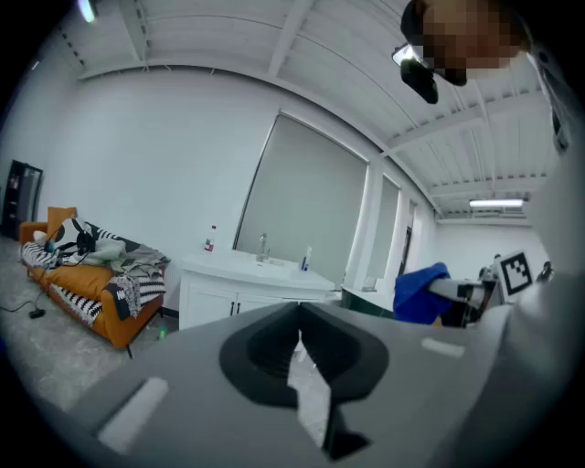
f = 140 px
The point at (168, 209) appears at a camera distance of 37.4 in.
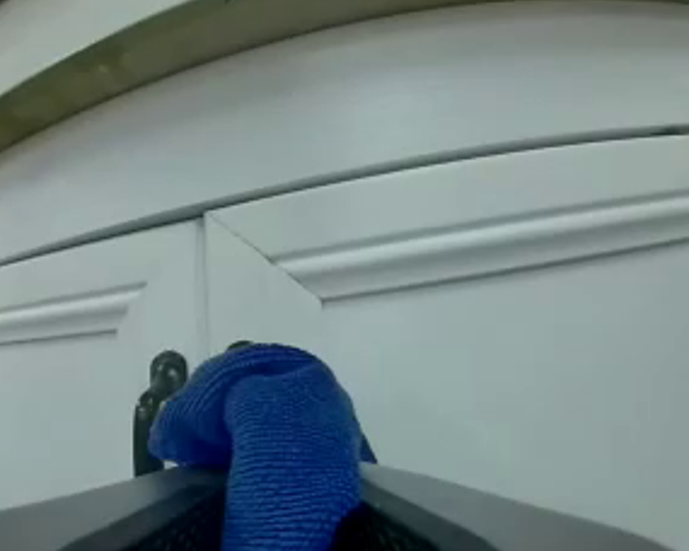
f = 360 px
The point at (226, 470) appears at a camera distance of 3.4 in.
